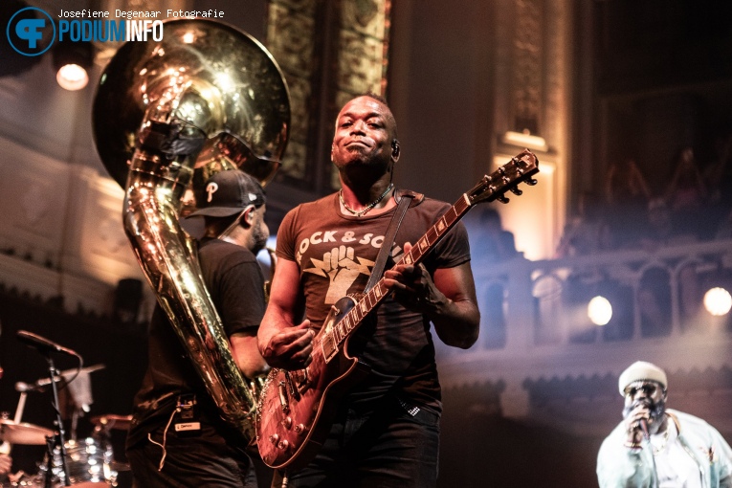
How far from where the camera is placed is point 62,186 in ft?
24.0

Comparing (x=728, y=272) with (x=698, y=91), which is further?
(x=698, y=91)

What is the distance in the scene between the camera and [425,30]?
30.5 feet

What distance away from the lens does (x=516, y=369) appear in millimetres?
8336

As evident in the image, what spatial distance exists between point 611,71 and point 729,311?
3.70 m

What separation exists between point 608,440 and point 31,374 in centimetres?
408

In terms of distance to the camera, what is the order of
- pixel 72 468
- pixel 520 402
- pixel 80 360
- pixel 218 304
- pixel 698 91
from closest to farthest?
1. pixel 218 304
2. pixel 80 360
3. pixel 72 468
4. pixel 520 402
5. pixel 698 91

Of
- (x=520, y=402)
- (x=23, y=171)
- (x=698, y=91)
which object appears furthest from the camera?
(x=698, y=91)

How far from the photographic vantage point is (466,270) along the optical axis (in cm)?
256

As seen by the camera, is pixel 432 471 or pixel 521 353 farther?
pixel 521 353

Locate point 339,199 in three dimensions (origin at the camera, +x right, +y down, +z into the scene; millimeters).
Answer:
(-82, -136, 2773)

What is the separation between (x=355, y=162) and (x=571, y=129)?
7.47 meters

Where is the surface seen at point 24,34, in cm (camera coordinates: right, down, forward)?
(-263, -161, 696)

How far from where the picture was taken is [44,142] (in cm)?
721

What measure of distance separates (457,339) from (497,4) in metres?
7.62

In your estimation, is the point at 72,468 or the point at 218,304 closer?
the point at 218,304

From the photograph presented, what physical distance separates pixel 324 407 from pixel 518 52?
25.8ft

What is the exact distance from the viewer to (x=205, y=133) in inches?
160

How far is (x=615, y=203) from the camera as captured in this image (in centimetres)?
893

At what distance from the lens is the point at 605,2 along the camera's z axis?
9961mm

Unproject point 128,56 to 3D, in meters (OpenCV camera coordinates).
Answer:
(-1.16, -0.92, 4.43)

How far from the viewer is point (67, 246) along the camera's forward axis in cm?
726

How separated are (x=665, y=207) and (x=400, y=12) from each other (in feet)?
11.3
